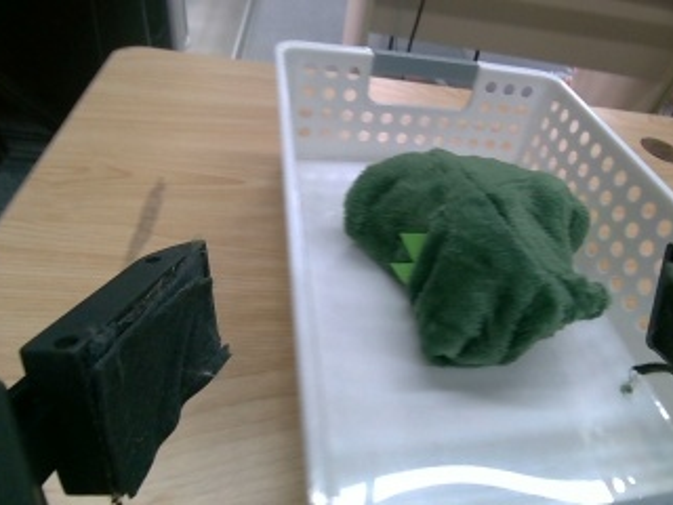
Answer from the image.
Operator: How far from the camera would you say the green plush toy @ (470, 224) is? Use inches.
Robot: 8.7 in
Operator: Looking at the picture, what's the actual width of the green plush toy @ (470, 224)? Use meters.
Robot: 0.107 m
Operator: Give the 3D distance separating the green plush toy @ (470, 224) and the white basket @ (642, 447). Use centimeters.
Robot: 14.1 cm
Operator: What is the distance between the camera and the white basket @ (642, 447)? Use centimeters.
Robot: 22.5 cm
